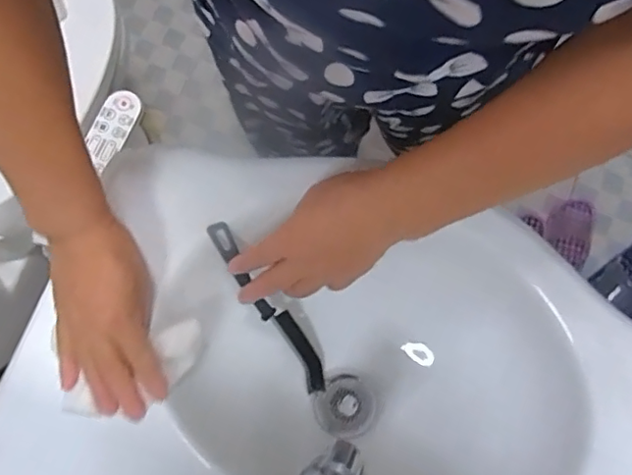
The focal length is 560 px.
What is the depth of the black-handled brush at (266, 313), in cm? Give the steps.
Edge pixels: (215, 222), (324, 390)
Real size parallel to the image plane ≈ 19.3 cm
Size in pixels = √((324 - 215)² + (390 - 222)²) = 200 px
Distance from the camera = focal length × real size / size in pixels = 560 × 19.3 / 200 = 54.0 cm
